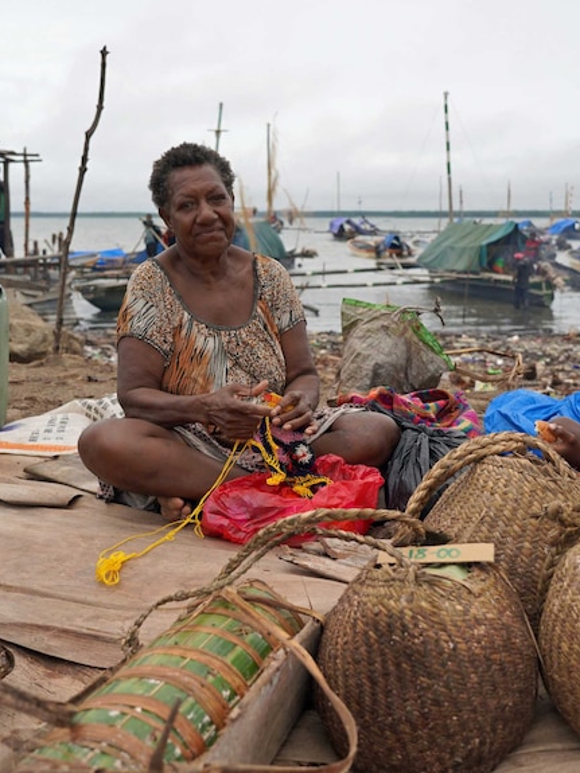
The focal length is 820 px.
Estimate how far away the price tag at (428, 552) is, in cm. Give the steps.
Endpoints: (376, 556), (495, 552)
Real size ≈ 22.3 cm
Size in the image = √((495 − 376)² + (556 − 552)²) = 119 px
Distance = focal length × real size / size in the image = 820 × 22.3 / 119 = 153.7 cm
